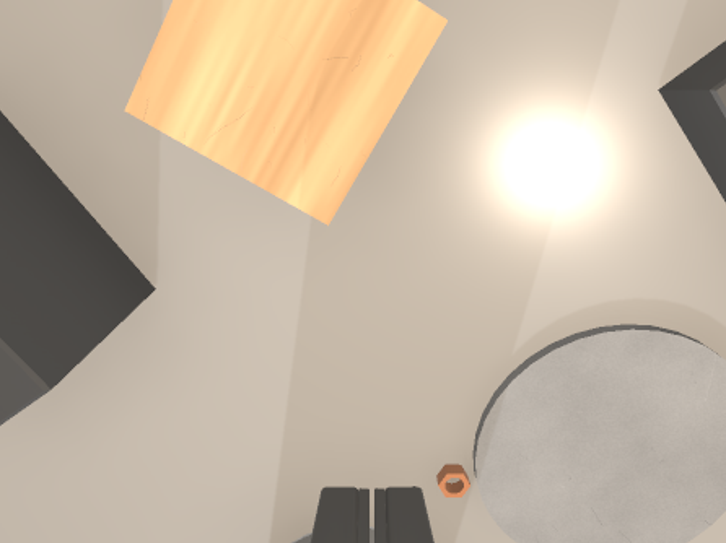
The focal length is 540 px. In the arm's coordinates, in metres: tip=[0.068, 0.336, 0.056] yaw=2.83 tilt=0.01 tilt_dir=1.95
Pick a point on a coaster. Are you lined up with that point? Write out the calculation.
Coaster: pixel (614, 446)
Where the gripper would land: (369, 349)
Error right in the image ≈ 0.081 m
Error up in the image ≈ -0.034 m
Image right, in the arm's axes = (cos(yaw), sin(yaw)) = (cos(2.83), sin(2.83)) = (-0.952, 0.307)
Image up, in the arm's axes = (-sin(yaw), cos(yaw)) = (-0.307, -0.952)
Move = error right * image right + error up * image up = 0.081 * (-0.952, 0.307) + (-0.034) * (-0.307, -0.952) = (-0.067, 0.057) m
Target = tip + move = (0.068, 0.336) + (-0.067, 0.057) = (0.001, 0.393) m
Length of the move = sqrt((-0.067)^2 + 0.057^2) = 0.088 m
Lined up (within 0.02 m)? 0.088 >= 0.02, so no
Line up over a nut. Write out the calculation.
Nut: pixel (453, 488)
Where the gripper would land: (369, 349)
Error right in the image ≈ 0.028 m
Error up in the image ≈ -0.052 m
Image right, in the arm's axes = (cos(yaw), sin(yaw)) = (cos(2.83), sin(2.83)) = (-0.952, 0.307)
Image up, in the arm's axes = (-sin(yaw), cos(yaw)) = (-0.307, -0.952)
Move = error right * image right + error up * image up = 0.028 * (-0.952, 0.307) + (-0.052) * (-0.307, -0.952) = (-0.011, 0.058) m
Target = tip + move = (0.068, 0.336) + (-0.011, 0.058) = (0.057, 0.394) m
Length of the move = sqrt((-0.011)^2 + 0.058^2) = 0.059 m
Lined up before moving (within 0.02 m)? 0.059 >= 0.02, so no
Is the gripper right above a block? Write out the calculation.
Block: pixel (282, 56)
Where the gripper would land: (369, 349)
Error right in the image ≈ -0.017 m
Error up in the image ≈ 0.087 m
Image right, in the arm's axes = (cos(yaw), sin(yaw)) = (cos(2.83), sin(2.83)) = (-0.952, 0.307)
Image up, in the arm's axes = (-sin(yaw), cos(yaw)) = (-0.307, -0.952)
Move = error right * image right + error up * image up = -0.017 * (-0.952, 0.307) + 0.087 * (-0.307, -0.952) = (-0.011, -0.088) m
Target = tip + move = (0.068, 0.336) + (-0.011, -0.088) = (0.057, 0.248) m
Length of the move = sqrt((-0.011)^2 + (-0.088)^2) = 0.089 m
Lined up (within 0.02 m)? 0.089 >= 0.02, so no
